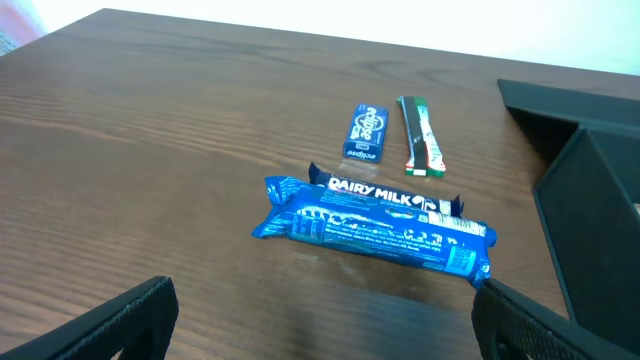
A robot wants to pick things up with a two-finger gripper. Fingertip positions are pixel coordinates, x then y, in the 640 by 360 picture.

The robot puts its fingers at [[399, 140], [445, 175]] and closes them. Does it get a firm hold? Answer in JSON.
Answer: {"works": false, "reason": "slips"}

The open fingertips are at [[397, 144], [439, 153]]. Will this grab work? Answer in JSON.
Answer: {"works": true}

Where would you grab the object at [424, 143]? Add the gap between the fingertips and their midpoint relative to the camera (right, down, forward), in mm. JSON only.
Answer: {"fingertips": [[390, 151], [453, 162]], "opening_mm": 66, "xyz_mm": [106, -26, 347]}

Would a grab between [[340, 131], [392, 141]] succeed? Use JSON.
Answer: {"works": true}

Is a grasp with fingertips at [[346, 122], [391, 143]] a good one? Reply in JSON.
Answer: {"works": true}

